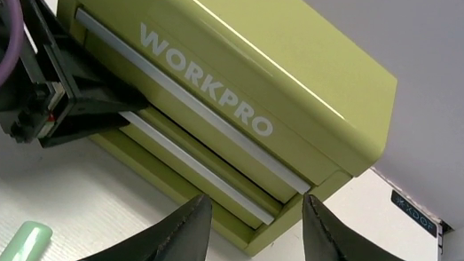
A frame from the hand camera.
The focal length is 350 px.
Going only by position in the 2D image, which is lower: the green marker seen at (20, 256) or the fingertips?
the green marker seen at (20, 256)
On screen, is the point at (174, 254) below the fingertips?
yes
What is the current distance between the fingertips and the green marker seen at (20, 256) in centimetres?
22.8 centimeters
